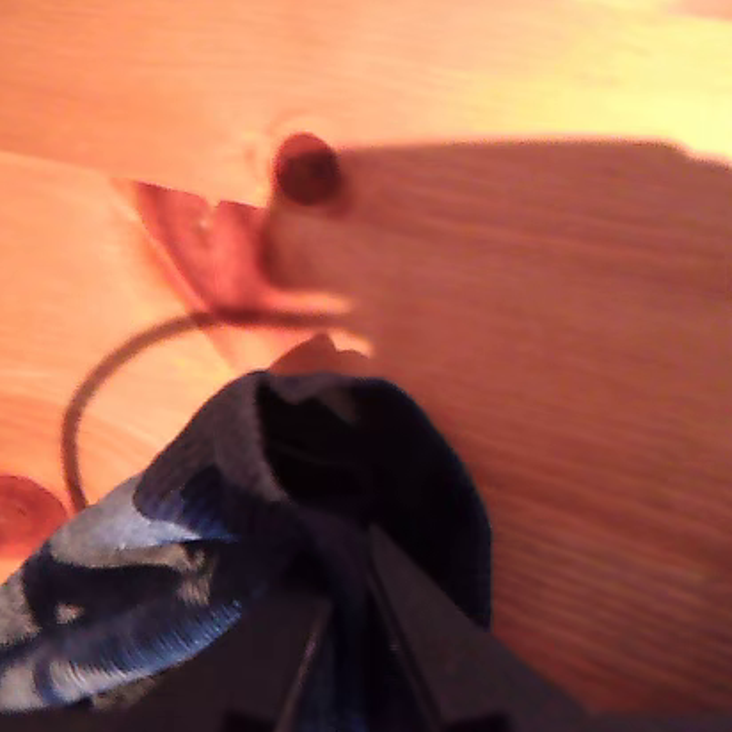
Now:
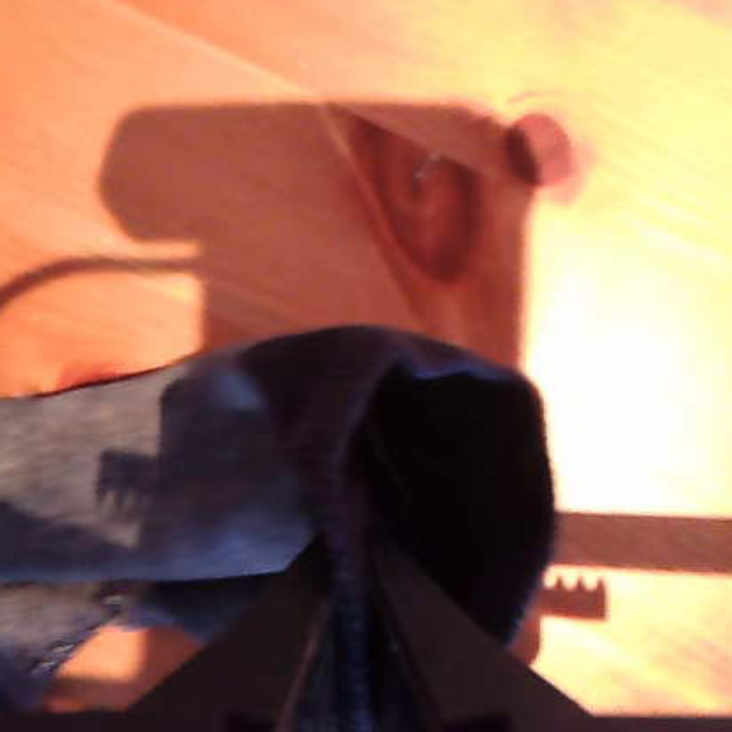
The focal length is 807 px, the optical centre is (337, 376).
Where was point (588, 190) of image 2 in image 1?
[363, 197]
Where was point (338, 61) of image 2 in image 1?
[110, 134]
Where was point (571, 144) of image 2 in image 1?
[336, 156]
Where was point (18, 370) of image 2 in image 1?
out of view
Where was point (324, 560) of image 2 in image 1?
on the gripper
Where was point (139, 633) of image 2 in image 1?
hidden
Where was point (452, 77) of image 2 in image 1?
[212, 120]
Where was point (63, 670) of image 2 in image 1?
out of view
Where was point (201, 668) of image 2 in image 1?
on the gripper
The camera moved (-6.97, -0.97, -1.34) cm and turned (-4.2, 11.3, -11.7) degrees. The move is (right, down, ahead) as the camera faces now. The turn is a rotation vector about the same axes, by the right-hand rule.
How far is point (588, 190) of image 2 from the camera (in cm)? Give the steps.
Match in image 1: (363, 197)
Lens distortion: small
Corrected for the turn = (363, 197) rotated by (4.2, -11.3, 11.7) degrees = (246, 125)
Disparity in x = 246 - 588 = -342 px
Pixels from centre = 246 - 337 = -91 px
Depth = (focal length × move right - pixels from centre × move ahead) / disparity = (807 × (-6.97) - (-91) × (-1.34)) / (-342) = (-5624.79 - 121.94) / (-342) = -5746.73 / (-342) = 16.8 cm
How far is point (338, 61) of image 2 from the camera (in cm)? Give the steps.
Match in image 1: (110, 134)
Lens distortion: small
Corrected for the turn = (110, 134) rotated by (4.2, -11.3, 11.7) degrees = (-15, -16)
Disparity in x = -15 - 338 = -353 px
Pixels from centre = -15 - 337 = -352 px
Depth = (focal length × move right - pixels from centre × move ahead) / disparity = (807 × (-6.97) - (-352) × (-1.34)) / (-353) = (-5624.79 - 471.68) / (-353) = -6096.47 / (-353) = 17.3 cm
